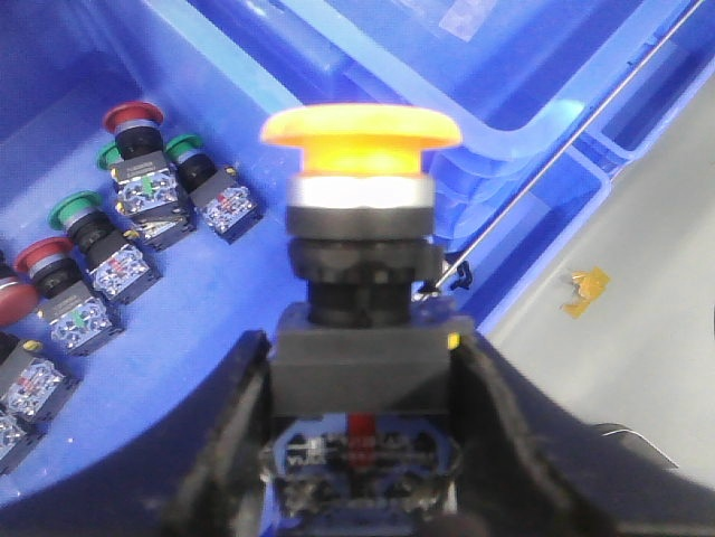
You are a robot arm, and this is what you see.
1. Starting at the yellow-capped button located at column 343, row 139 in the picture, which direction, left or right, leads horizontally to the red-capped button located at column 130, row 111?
Left
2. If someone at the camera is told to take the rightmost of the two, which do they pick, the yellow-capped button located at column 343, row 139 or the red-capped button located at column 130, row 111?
The yellow-capped button
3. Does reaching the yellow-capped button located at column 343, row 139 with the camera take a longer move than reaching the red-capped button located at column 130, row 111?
No
